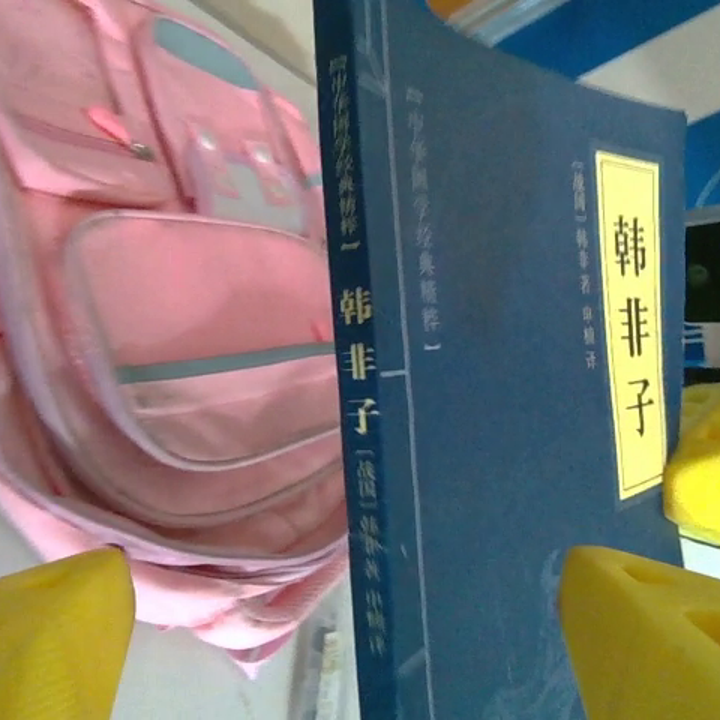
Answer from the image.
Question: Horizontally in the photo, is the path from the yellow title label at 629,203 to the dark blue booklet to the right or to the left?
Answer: left

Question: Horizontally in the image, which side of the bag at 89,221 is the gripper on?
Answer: right

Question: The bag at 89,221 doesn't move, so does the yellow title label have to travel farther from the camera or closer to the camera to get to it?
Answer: farther

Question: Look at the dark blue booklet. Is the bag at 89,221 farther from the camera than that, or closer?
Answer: farther

